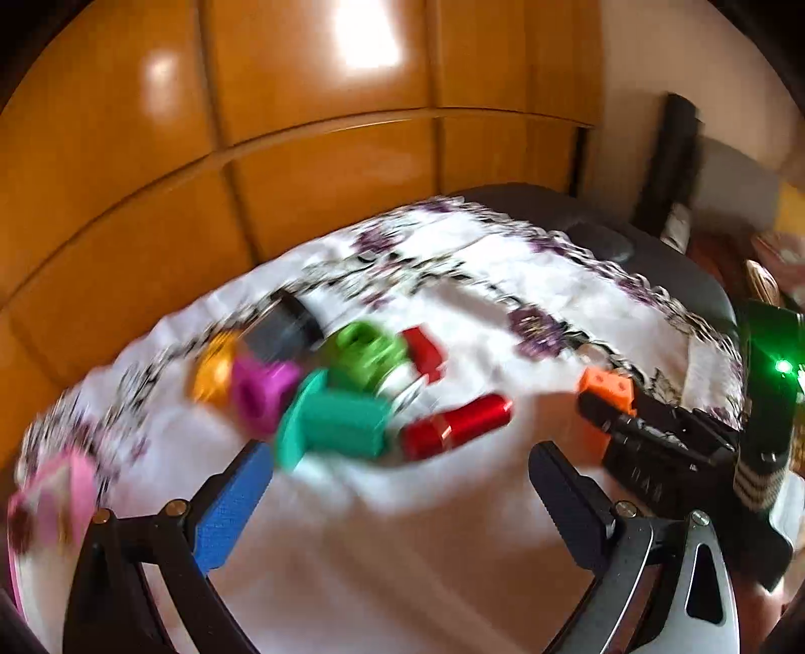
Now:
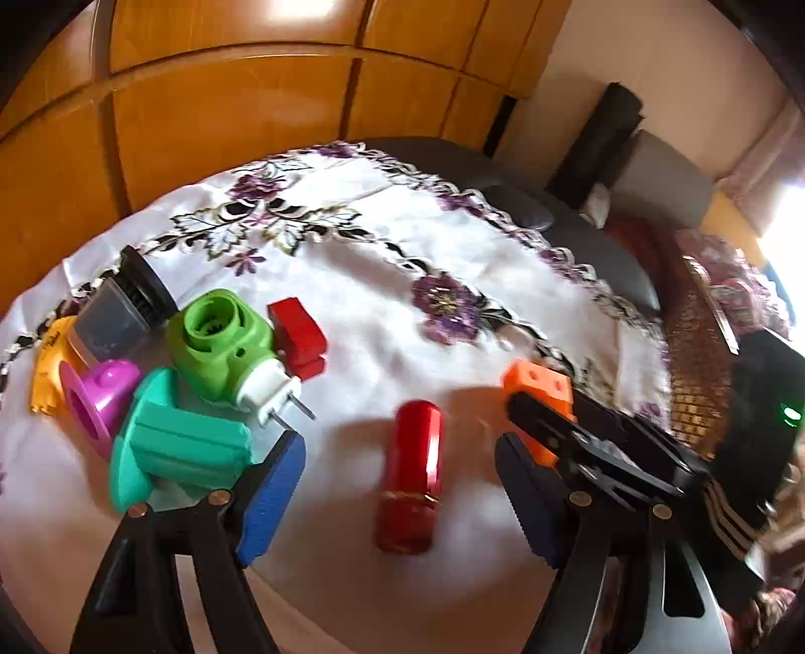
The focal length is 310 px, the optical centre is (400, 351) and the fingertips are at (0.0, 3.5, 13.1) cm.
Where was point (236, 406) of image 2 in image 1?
[375, 397]
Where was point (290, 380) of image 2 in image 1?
[416, 382]
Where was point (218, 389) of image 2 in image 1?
[363, 385]
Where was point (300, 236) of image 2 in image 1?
[416, 282]
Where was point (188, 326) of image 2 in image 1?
[340, 344]
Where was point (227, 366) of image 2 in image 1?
[370, 371]
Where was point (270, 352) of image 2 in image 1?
[402, 362]
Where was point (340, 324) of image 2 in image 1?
[453, 346]
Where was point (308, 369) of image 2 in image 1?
[430, 375]
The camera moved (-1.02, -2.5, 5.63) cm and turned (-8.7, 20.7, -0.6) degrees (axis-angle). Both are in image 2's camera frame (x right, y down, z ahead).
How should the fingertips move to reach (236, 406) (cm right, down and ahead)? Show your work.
Same point in image 1: (375, 397)
Lens distortion: too large to triangulate
Depth by eye ~ 12.1 cm
Right of the camera ~ -7.2 cm
Down from the camera ~ 2.4 cm
From the fingertips = (right, down, depth) - fingertips = (-7.2, 2.4, 12.1) - (0.0, 3.5, 13.1) = (-7.2, -1.1, -1.0) cm
Would closing now pinch that exact spot? no
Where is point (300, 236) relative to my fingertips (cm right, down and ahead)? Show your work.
Same point in image 1: (416, 282)
Lens distortion: too large to triangulate
Depth by eye ~ 22.4 cm
Right of the camera ~ -7.9 cm
Down from the camera ~ -9.1 cm
From the fingertips = (right, down, depth) - fingertips = (-7.9, -9.1, 22.4) - (0.0, 3.5, 13.1) = (-7.9, -12.6, 9.3) cm
Would closing now pinch that exact spot? no
